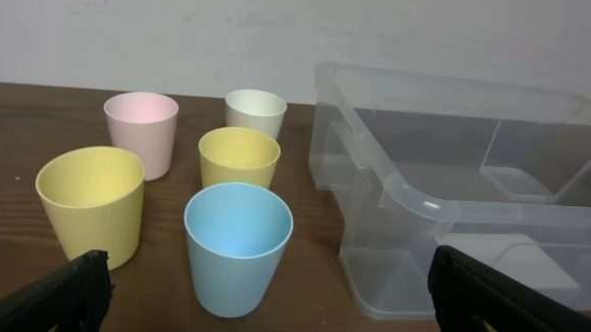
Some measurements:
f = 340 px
Q1. If the hand sits mid-frame, which side of it, right or left, has less room to spare because of the ribbed yellow cup at (90, 181)?
A1. left

Q2. In a selfie-style mirrored version of this photo, is the ribbed yellow cup at (90, 181) on the right side?
A2. yes

